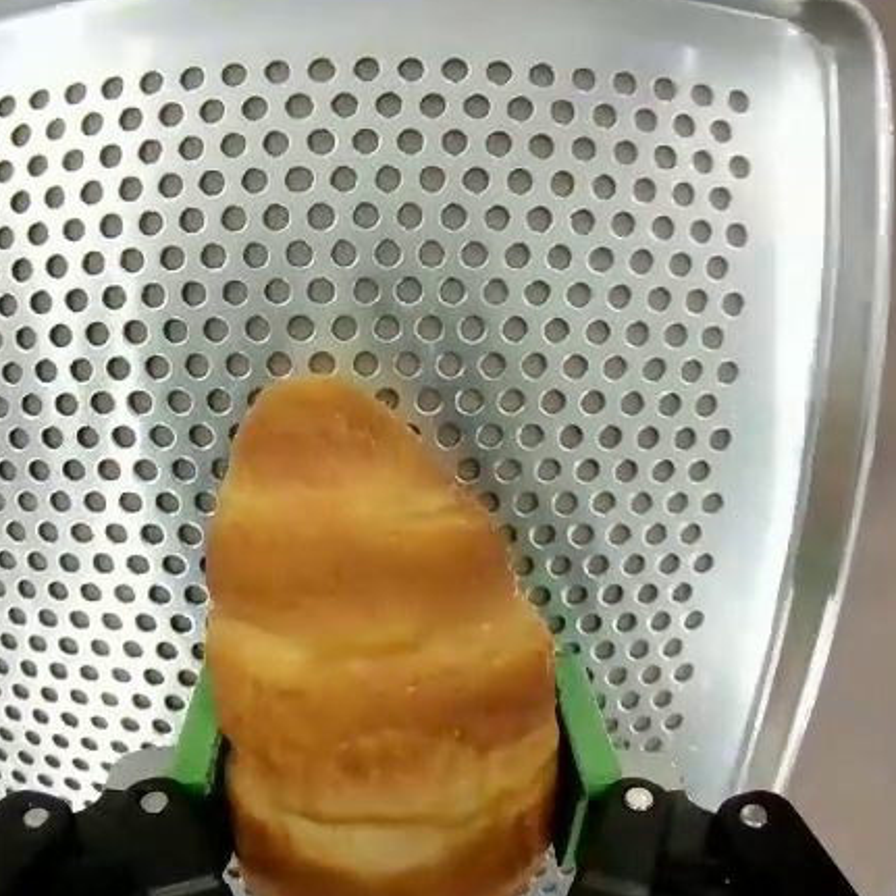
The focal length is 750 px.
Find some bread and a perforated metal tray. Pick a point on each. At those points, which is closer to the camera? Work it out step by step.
Bread: at (381, 664), depth ≈ 10.1 cm
Perforated metal tray: at (44, 213), depth ≈ 13.1 cm
Compare the depths: 10.1 < 13.1
Answer: bread
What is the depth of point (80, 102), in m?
0.125
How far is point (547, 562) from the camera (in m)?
0.153
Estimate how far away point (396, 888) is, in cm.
10.0
